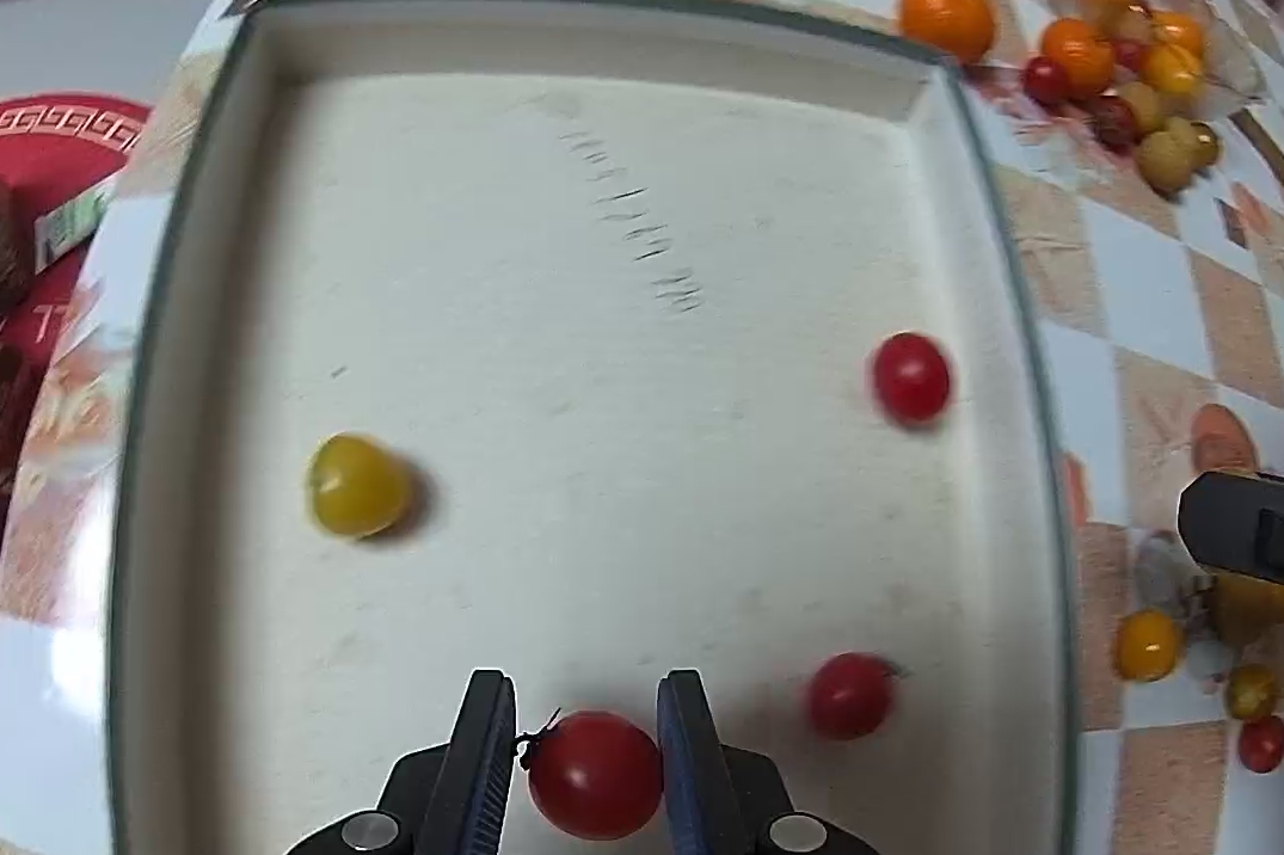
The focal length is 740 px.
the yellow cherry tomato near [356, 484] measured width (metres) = 0.022
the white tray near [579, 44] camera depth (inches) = 7.2
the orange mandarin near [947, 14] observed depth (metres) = 0.194
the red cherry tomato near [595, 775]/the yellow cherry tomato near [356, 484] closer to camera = red cherry tomato
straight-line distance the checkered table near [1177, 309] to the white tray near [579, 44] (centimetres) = 23.8
